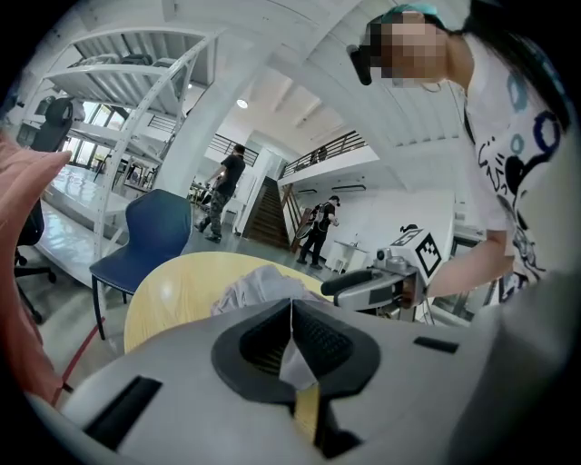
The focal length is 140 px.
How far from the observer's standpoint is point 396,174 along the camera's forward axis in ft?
7.59

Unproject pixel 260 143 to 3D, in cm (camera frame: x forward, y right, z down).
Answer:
(624.1, -155.3, -450.9)

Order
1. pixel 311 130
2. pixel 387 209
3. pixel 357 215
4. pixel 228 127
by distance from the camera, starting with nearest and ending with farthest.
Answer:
1. pixel 387 209
2. pixel 357 215
3. pixel 228 127
4. pixel 311 130

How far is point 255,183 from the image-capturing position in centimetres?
305.5

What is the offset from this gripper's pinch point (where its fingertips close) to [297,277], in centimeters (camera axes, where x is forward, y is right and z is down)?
(44.3, 2.1, 14.0)

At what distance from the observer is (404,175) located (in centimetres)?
220.7

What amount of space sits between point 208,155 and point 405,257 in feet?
24.41

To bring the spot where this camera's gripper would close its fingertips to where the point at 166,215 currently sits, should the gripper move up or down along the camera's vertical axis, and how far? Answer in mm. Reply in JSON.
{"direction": "up", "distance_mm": 150}

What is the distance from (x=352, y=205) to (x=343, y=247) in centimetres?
136.0

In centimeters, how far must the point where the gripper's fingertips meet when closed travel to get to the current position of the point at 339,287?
14.0

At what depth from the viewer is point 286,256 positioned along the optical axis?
9.611 ft

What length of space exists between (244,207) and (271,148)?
203.55 inches

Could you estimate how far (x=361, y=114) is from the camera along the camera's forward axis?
1.45 m

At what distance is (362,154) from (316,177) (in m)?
1.78

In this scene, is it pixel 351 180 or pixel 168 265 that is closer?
pixel 168 265

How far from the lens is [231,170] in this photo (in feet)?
5.79

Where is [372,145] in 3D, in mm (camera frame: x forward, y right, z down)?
(1818, 1345, -1403)

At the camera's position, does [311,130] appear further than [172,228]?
Yes

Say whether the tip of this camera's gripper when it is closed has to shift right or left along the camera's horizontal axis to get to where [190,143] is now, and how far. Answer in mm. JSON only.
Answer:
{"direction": "left", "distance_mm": 768}

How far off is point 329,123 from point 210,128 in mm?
6403

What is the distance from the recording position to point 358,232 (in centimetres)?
341.0

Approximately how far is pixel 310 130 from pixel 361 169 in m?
5.29

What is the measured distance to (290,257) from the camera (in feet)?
9.81

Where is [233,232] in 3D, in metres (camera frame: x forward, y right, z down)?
(3.053, -1.321, 0.015)

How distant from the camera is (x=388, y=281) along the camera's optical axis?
0.520 ft

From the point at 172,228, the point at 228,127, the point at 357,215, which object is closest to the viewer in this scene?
the point at 172,228

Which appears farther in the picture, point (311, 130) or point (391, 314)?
point (311, 130)
